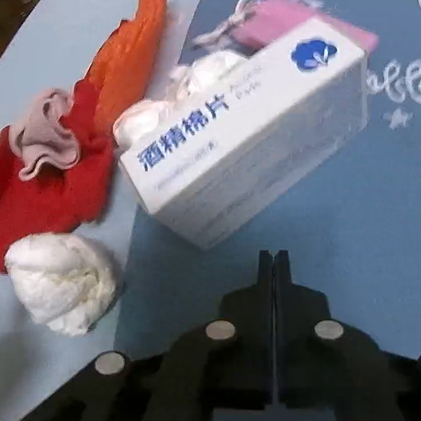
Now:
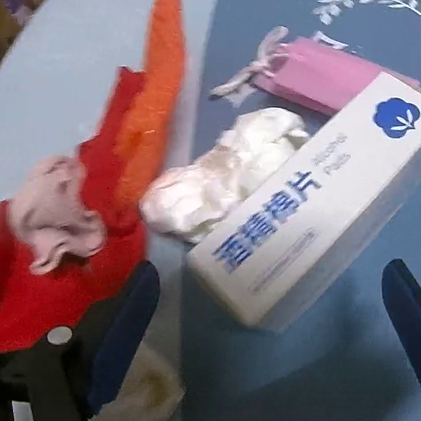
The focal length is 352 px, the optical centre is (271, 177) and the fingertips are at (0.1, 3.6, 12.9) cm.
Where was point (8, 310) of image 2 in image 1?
[0, 217]
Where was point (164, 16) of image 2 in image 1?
out of view
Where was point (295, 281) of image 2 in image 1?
[190, 182]
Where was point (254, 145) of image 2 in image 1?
[203, 81]
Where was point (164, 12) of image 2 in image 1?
out of view
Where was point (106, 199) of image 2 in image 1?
[85, 123]
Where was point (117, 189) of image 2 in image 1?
[94, 115]
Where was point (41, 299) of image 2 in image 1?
[28, 207]
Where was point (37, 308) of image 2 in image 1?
[23, 215]
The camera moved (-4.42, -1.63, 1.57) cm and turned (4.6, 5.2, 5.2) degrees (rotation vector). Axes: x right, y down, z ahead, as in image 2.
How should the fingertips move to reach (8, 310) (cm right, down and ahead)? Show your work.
Same point in image 1: (0, 217)
Lens distortion: too large to triangulate
Estimated depth ≈ 14.0 cm
Right of the camera ≈ -14.3 cm
Down from the camera ≈ 7.2 cm
Offset = (right, down, depth) - fingertips = (-14.3, 7.2, 14.0) - (0.1, 3.6, 12.9) = (-14.4, 3.6, 1.1) cm
If I closed now, would that point be between the fingertips? no
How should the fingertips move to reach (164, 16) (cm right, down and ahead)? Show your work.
Same point in image 1: out of view, so can't triangulate
Estimated depth ≈ 17.4 cm
Right of the camera ≈ -6.0 cm
Down from the camera ≈ -9.0 cm
Offset = (right, down, depth) - fingertips = (-6.0, -9.0, 17.4) - (0.1, 3.6, 12.9) = (-6.1, -12.6, 4.5) cm
If I closed now, would that point be between the fingertips? no
